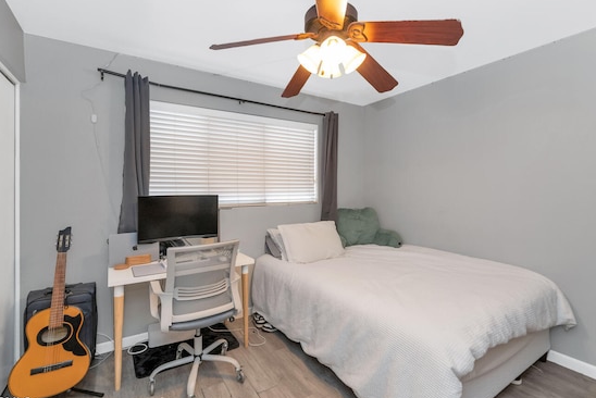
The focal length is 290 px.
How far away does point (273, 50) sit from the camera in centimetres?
232

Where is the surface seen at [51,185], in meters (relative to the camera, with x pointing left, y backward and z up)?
(1.87, -2.18, 0.11)

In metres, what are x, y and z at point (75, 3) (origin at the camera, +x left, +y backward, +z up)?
(1.39, -1.76, 1.22)

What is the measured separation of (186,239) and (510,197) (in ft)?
9.43

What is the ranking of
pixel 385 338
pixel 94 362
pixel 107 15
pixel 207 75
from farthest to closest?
pixel 207 75 → pixel 94 362 → pixel 107 15 → pixel 385 338

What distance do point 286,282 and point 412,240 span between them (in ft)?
5.38

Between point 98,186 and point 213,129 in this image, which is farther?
point 213,129

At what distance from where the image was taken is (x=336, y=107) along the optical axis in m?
3.63

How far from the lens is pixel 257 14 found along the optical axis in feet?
6.10

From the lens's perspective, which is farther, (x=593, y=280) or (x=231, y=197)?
(x=231, y=197)

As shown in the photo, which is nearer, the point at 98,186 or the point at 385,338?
the point at 385,338

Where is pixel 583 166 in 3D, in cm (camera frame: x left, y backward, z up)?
(-210, -208, 24)

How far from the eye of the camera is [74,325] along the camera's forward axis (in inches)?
72.6

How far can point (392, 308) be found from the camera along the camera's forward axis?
1715mm

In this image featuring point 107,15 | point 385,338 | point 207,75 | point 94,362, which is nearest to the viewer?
point 385,338

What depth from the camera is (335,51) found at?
1460 mm

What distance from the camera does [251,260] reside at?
242 centimetres

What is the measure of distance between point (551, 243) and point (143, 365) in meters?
3.29

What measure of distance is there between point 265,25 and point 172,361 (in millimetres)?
2540

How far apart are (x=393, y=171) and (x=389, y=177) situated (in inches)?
3.6

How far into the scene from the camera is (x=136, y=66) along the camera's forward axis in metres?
2.45

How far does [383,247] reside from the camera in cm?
319

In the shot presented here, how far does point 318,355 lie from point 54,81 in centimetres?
284
